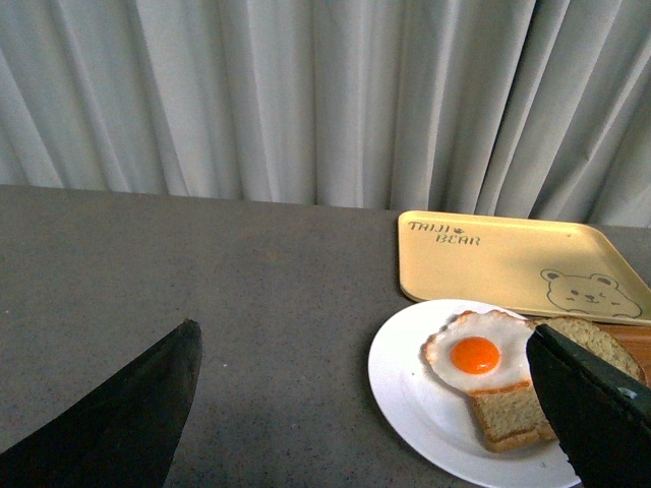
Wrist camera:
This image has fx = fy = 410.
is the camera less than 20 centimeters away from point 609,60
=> Nope.
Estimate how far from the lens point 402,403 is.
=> The depth is 34.8 centimeters.
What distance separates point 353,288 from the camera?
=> Looks like 50.9 centimeters.
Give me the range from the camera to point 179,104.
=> That's 62.6 centimeters.
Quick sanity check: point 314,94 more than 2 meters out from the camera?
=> Nope.
